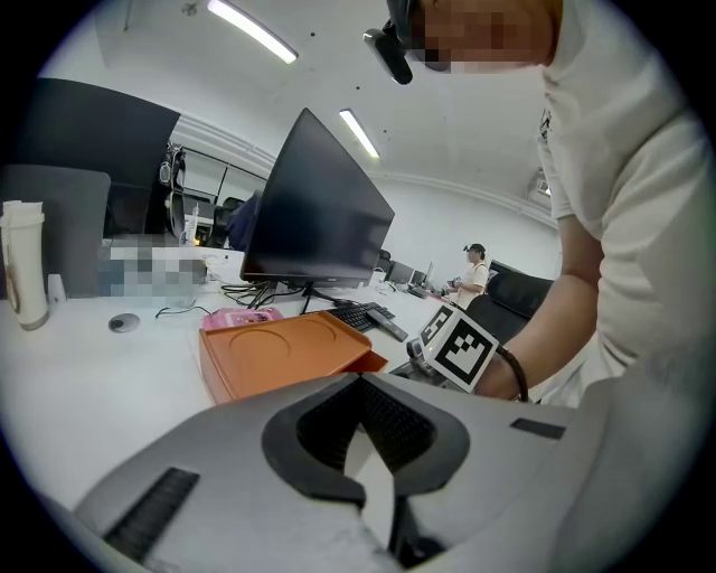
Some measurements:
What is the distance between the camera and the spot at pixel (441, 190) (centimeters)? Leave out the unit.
308.0
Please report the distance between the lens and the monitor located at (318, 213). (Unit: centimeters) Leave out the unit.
39.4
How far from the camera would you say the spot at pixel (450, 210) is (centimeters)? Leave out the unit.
304.0
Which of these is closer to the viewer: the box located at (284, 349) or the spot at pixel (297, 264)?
box located at (284, 349)
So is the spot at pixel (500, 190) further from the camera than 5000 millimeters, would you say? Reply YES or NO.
NO.
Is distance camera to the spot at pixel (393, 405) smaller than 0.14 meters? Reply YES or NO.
YES.
